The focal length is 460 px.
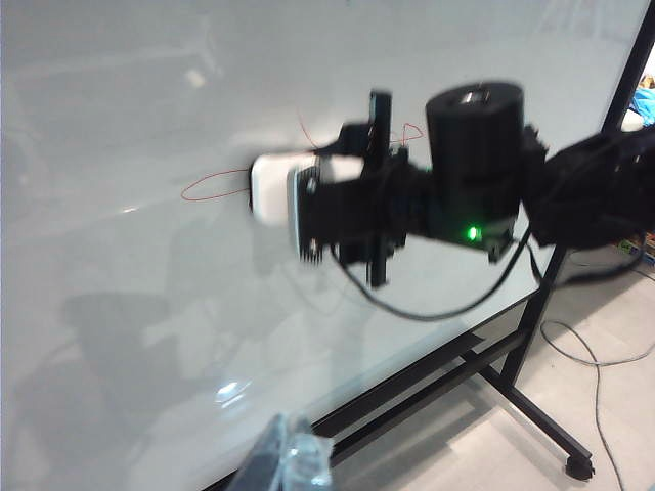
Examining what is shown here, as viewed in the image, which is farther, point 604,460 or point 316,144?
point 604,460

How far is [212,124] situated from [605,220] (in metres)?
0.322

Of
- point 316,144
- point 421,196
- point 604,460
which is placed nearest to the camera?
point 421,196

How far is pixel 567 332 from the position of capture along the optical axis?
1.671 meters

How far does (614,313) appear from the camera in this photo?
5.789 ft

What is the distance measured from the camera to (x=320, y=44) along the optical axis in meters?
0.444

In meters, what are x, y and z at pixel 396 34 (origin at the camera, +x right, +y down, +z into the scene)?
(0.063, -0.223, 0.489)

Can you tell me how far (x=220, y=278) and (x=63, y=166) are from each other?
19.2 cm

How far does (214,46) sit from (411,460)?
1171 mm

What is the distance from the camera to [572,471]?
4.045ft

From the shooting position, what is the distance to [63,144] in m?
0.358

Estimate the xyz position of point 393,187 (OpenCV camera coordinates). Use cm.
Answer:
(4.4, -4.5, 35.5)

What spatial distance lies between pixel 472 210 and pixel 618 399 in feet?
4.801

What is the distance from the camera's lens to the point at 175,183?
0.424m

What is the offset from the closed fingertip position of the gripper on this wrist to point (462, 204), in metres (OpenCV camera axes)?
(0.095, -0.067, 0.220)

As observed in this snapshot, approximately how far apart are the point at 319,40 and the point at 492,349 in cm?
88.9

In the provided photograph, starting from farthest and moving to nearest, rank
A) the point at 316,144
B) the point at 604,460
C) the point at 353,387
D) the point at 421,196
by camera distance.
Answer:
the point at 604,460, the point at 353,387, the point at 316,144, the point at 421,196

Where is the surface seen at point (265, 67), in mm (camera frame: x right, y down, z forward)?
(-64, -163, 423)

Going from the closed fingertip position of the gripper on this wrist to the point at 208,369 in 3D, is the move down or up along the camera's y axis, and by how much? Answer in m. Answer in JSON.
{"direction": "down", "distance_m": 0.110}

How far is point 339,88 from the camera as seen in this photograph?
479 mm

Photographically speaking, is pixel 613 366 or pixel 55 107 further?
pixel 613 366

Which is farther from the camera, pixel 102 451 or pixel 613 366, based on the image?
pixel 613 366

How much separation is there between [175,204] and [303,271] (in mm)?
195

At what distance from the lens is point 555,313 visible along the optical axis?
174.8cm

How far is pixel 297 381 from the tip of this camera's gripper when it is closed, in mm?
608

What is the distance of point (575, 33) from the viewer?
0.671 metres

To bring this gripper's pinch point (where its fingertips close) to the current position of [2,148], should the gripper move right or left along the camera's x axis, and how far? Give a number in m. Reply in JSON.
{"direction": "left", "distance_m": 0.231}
